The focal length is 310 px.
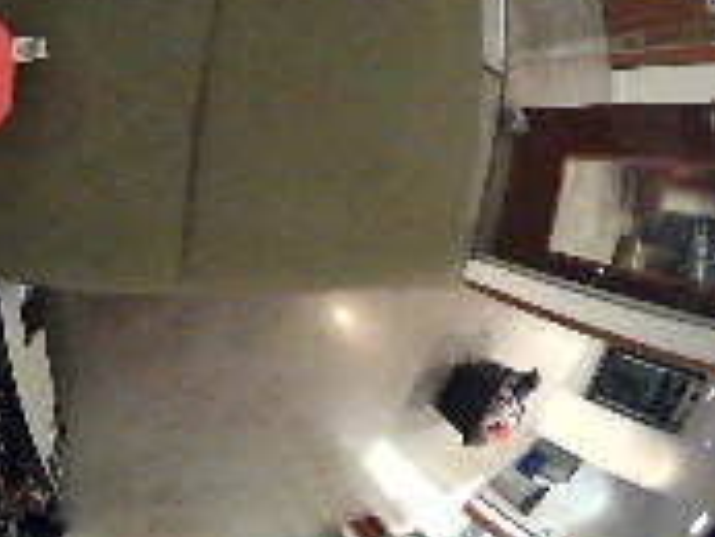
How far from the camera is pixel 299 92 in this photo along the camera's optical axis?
0.37 m

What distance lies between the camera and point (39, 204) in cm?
23.9

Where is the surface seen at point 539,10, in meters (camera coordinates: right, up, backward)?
(1.106, 1.263, -1.213)

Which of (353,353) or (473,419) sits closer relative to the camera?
(353,353)

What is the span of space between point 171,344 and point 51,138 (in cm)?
77.3

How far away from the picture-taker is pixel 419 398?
1.72 meters

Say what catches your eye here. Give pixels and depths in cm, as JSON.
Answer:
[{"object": "table", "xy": [250, 92], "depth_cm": 33.3}]

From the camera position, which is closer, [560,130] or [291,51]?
[291,51]

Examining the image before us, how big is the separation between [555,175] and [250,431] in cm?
172.2

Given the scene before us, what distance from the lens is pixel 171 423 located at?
96.3 cm

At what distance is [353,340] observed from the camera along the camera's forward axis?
1263 millimetres

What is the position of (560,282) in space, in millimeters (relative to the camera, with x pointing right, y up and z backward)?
(878, -116, -1293)

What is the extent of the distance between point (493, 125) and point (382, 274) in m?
1.38

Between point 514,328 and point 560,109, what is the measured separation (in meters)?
1.37

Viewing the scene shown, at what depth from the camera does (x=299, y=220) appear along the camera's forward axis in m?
0.44

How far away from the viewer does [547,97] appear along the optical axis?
4.407ft

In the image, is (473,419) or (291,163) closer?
(291,163)

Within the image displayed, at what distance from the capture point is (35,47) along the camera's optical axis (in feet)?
0.48
